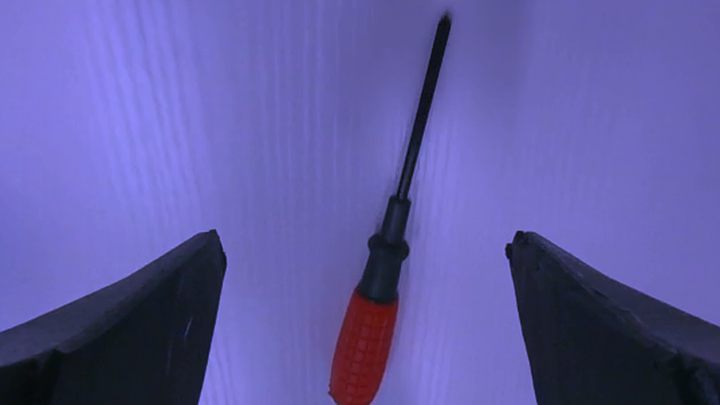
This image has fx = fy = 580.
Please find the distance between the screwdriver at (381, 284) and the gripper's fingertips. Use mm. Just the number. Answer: 93
